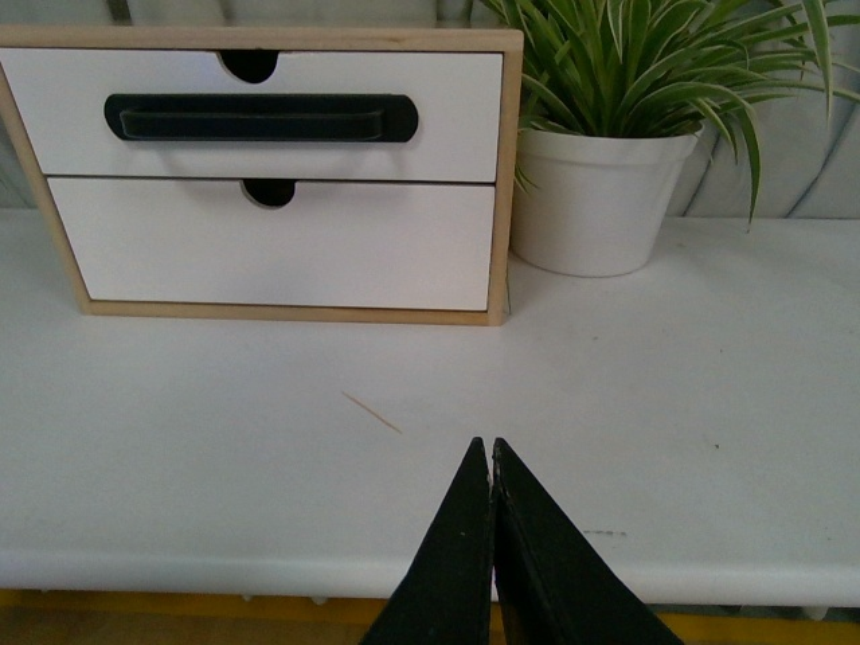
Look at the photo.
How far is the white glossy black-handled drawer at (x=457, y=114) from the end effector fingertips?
28.7 cm
